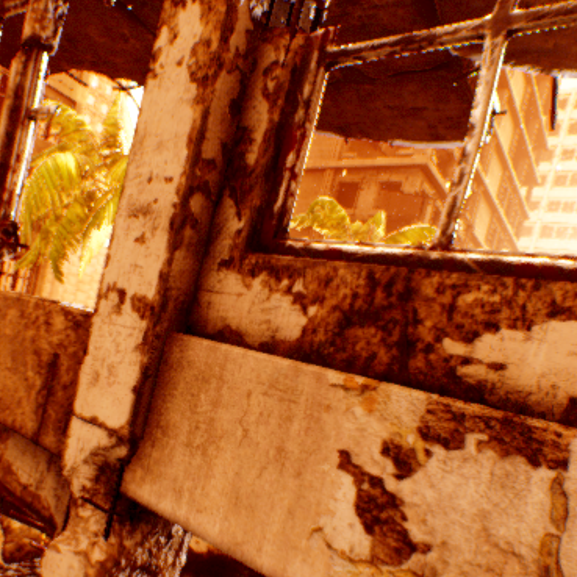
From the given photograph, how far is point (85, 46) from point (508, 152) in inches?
1570

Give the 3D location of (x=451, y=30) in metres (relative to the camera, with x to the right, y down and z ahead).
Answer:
(0.50, -0.80, 1.84)

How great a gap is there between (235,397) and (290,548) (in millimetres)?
517

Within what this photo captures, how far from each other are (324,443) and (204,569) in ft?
20.1

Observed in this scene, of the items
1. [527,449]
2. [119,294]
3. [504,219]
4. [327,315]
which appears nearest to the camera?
[527,449]

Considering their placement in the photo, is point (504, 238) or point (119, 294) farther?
point (504, 238)

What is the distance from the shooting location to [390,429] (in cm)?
139

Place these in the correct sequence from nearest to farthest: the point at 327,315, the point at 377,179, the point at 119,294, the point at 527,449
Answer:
the point at 527,449 < the point at 327,315 < the point at 119,294 < the point at 377,179

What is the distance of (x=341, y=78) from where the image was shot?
16.6 feet

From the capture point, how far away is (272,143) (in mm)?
2020

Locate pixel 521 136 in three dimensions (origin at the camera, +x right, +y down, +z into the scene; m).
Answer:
(16.87, -10.62, 41.88)

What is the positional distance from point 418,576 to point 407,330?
69 centimetres

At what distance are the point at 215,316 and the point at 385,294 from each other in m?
0.67

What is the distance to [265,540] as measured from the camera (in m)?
1.48

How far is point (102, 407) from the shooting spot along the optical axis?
6.25ft

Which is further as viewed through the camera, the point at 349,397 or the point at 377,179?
the point at 377,179

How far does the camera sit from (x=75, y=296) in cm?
7049

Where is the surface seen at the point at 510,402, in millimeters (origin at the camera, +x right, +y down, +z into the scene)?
(584, 316, 1379)

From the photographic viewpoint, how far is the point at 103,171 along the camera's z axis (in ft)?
55.5

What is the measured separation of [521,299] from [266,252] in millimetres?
898

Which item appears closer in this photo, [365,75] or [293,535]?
[293,535]

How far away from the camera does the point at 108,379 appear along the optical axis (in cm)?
192

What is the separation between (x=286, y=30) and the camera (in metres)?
2.16
